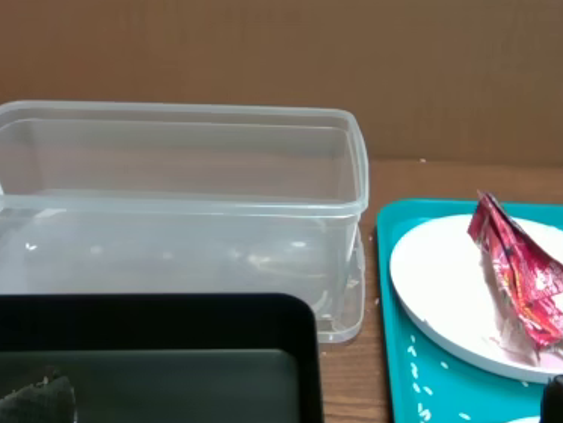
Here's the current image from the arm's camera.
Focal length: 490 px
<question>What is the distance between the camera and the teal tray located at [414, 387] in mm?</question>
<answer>294 millimetres</answer>
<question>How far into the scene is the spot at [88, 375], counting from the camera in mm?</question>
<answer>310 millimetres</answer>
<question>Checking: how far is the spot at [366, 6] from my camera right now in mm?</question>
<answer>532 millimetres</answer>
